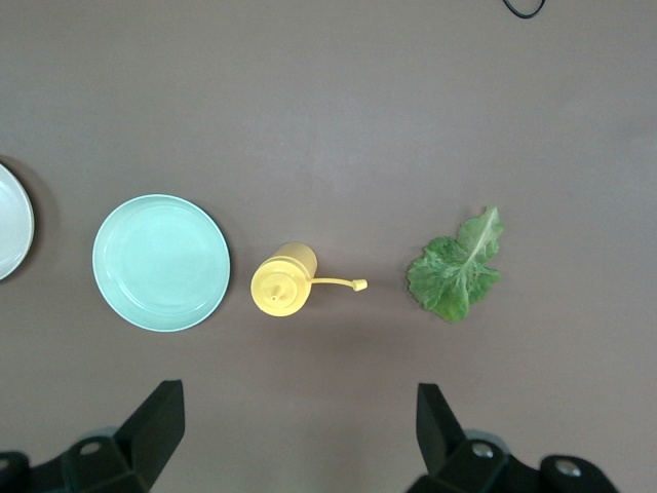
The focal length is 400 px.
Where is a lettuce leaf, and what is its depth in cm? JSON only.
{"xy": [450, 277], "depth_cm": 56.3}
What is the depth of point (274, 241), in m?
0.58
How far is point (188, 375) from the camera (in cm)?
61.0
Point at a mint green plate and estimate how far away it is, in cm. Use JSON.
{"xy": [160, 251], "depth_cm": 57.8}
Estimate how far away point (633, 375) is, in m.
0.59
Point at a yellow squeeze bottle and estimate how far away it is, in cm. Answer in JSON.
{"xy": [281, 281], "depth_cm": 41.0}
